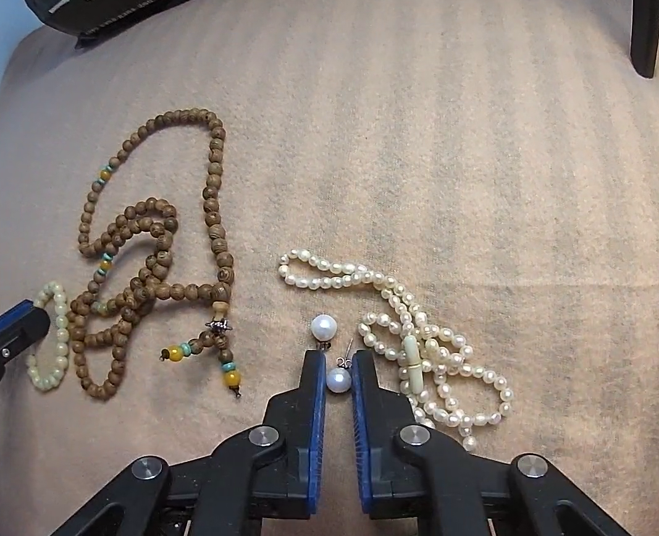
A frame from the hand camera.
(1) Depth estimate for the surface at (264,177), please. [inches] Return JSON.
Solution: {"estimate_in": 6.1}
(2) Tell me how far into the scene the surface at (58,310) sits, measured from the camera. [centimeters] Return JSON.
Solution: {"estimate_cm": 17.4}
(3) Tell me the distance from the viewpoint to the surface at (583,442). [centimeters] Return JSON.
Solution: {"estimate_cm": 9.2}
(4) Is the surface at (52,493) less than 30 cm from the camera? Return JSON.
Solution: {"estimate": true}
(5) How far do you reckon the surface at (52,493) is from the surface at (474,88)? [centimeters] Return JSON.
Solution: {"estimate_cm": 31.3}
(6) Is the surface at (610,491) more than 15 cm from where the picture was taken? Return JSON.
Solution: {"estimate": false}
